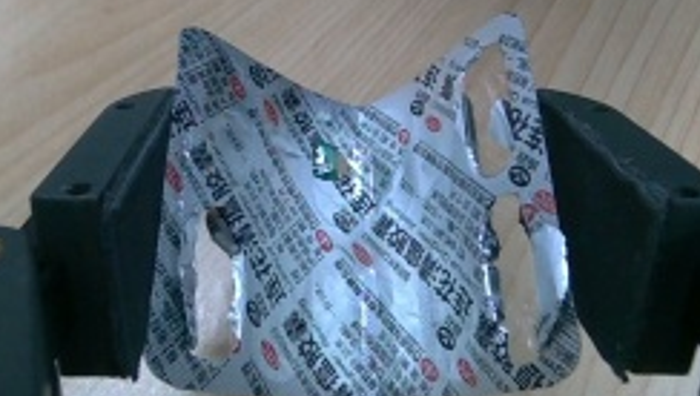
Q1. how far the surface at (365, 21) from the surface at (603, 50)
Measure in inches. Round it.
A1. That's roughly 3 inches.

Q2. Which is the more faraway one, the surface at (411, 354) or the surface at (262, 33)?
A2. Farther: the surface at (262, 33)

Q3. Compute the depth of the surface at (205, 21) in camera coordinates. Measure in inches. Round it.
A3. Maybe 7 inches.

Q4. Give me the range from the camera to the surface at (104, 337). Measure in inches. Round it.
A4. Its depth is about 3 inches.

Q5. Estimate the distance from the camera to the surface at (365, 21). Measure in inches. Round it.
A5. Looks like 8 inches.

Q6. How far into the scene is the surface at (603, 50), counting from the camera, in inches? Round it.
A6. Looks like 8 inches.

